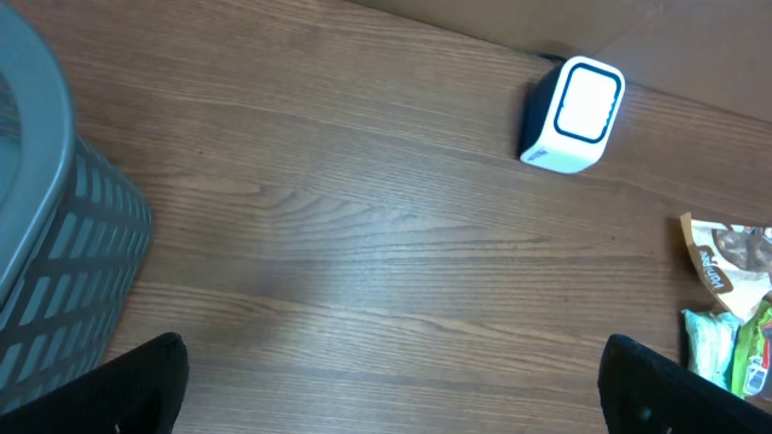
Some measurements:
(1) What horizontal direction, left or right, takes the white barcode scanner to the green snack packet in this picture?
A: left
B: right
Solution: B
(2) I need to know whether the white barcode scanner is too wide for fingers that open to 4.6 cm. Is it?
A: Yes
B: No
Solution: A
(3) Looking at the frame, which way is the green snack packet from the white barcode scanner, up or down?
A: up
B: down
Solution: B
